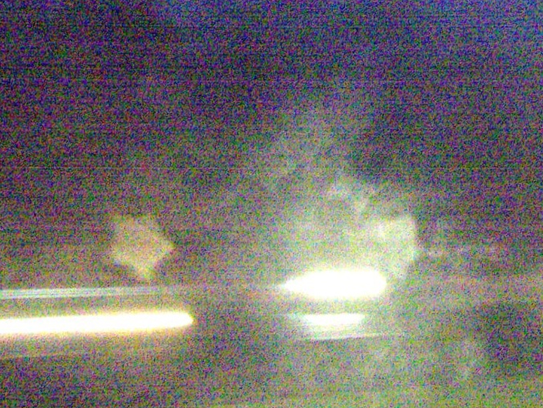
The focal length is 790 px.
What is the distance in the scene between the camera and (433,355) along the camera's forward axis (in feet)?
19.0

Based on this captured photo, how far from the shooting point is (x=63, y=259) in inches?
1287

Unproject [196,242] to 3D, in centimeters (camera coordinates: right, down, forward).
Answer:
(-337, 171, 3632)

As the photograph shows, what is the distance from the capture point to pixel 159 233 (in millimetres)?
36240

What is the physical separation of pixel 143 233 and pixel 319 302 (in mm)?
23661

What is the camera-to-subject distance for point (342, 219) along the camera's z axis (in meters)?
41.8

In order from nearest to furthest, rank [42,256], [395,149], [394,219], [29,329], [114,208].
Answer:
1. [29,329]
2. [42,256]
3. [114,208]
4. [394,219]
5. [395,149]

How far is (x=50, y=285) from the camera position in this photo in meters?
28.4

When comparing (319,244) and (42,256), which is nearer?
(42,256)

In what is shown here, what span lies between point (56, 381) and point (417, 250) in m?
38.2

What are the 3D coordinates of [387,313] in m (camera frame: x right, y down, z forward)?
(2.07, 1.88, 13.87)

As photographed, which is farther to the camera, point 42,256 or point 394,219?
point 394,219

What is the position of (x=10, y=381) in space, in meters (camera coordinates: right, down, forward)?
(-1.46, 0.96, 4.56)

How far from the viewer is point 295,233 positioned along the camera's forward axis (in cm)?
3970

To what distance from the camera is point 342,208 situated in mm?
52126

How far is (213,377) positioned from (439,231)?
4043cm

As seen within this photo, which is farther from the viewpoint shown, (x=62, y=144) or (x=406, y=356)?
(x=62, y=144)

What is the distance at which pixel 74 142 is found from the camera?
3869 centimetres

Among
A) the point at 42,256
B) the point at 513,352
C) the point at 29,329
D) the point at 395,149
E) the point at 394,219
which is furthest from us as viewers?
the point at 395,149

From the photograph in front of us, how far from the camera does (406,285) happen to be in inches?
555

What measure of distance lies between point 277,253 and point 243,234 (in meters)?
1.85

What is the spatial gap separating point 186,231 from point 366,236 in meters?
10.1

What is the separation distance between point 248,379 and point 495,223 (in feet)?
164
